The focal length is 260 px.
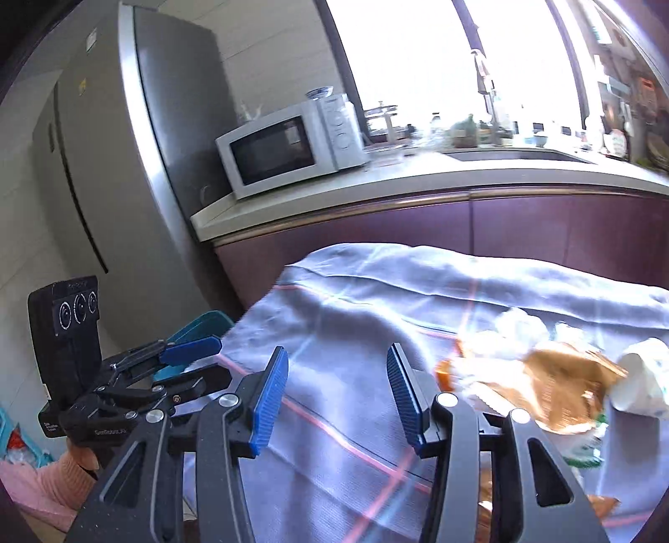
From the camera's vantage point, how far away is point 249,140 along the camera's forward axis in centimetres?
69.2

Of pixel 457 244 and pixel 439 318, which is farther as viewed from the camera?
pixel 457 244

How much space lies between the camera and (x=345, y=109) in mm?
616

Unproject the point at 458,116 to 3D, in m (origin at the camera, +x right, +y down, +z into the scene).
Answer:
(0.492, -0.687, 0.767)

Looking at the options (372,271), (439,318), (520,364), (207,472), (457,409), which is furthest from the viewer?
(372,271)

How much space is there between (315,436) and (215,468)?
0.538 feet

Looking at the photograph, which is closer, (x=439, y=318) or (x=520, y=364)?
(x=520, y=364)

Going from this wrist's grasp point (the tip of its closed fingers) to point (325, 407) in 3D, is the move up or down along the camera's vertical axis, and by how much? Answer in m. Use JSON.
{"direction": "down", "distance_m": 0.069}

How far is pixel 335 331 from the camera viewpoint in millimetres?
291

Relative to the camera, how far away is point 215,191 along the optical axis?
78.0cm

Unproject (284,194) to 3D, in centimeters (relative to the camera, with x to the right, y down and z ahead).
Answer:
(-14.3, -26.5, 68.1)

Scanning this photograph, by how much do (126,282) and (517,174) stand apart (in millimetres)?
1262

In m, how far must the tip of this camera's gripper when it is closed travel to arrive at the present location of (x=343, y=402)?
0.106

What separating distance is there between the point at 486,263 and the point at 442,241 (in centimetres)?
30.8

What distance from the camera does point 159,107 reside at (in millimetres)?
484

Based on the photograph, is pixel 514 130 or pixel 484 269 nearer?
pixel 484 269

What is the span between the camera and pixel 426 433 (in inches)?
2.60

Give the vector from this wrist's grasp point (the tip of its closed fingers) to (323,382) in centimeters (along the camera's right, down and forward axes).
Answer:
(-1.3, 5.3, 10.6)

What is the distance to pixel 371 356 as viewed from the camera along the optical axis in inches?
9.94

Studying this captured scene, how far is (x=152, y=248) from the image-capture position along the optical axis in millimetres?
620

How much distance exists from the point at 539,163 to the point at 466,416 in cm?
75.9

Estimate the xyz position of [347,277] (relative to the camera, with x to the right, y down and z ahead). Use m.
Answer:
(0.017, -0.016, 0.366)

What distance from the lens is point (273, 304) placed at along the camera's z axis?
36.8 cm

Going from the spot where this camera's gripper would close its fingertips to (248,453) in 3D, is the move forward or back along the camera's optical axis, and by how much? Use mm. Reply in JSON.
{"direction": "back", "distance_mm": 66}

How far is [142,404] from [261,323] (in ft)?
0.775

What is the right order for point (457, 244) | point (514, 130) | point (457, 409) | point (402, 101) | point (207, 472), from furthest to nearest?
point (402, 101)
point (514, 130)
point (457, 244)
point (457, 409)
point (207, 472)

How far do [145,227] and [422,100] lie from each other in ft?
4.009
